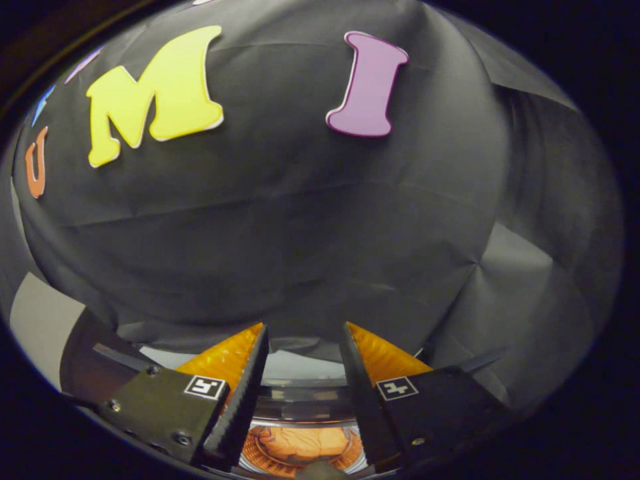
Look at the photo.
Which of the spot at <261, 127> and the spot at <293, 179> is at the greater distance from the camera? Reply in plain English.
The spot at <293, 179>, I'd say.
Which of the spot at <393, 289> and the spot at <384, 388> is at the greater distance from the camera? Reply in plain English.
The spot at <393, 289>, I'd say.
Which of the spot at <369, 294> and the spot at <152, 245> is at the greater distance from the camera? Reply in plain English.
The spot at <369, 294>, I'd say.
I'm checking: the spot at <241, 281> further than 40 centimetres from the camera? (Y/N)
Y
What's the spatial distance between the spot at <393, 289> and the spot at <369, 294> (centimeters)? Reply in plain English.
They're about 6.9 centimetres apart.
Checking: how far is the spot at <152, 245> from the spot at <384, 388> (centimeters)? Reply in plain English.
Around 53.8 centimetres.
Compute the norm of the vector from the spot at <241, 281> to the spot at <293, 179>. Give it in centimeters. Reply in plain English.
It comes to 31.2 centimetres.
